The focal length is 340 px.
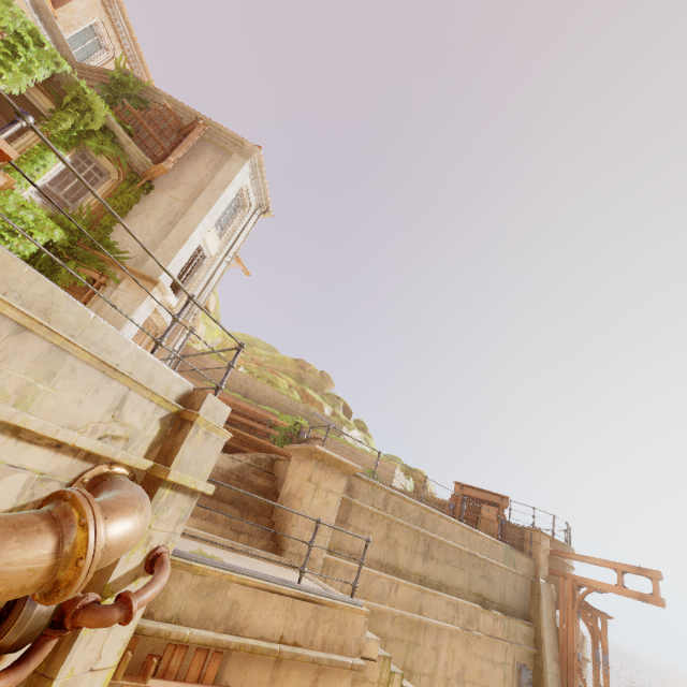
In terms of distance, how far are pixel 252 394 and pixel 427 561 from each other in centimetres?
1149

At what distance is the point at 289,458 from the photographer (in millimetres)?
10258

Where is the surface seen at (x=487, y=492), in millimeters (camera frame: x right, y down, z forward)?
(6377, 6567, 15172)

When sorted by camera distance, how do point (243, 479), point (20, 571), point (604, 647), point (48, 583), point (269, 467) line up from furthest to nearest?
point (604, 647)
point (269, 467)
point (243, 479)
point (48, 583)
point (20, 571)

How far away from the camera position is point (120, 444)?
352cm

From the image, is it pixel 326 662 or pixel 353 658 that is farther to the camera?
pixel 353 658

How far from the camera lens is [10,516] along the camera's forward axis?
2.22 metres

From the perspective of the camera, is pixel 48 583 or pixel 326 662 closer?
pixel 48 583

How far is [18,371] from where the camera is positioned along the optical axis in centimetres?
271

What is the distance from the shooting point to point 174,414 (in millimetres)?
4086

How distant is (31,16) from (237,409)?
18.1 m

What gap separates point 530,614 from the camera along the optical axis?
12.6 m

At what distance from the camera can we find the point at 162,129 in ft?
48.1

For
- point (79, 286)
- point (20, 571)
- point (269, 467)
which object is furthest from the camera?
point (79, 286)

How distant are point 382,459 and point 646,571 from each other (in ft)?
35.2

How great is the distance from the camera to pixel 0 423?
264 cm

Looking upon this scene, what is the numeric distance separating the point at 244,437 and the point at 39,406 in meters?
11.2

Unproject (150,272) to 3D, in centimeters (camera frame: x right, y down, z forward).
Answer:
(-712, -264, 1269)

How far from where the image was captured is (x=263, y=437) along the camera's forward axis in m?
16.6

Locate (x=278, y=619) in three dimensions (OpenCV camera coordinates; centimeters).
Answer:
(-94, 401, 498)

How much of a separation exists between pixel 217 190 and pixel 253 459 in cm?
1155

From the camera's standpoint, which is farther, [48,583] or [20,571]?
[48,583]

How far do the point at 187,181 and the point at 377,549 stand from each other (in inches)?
620
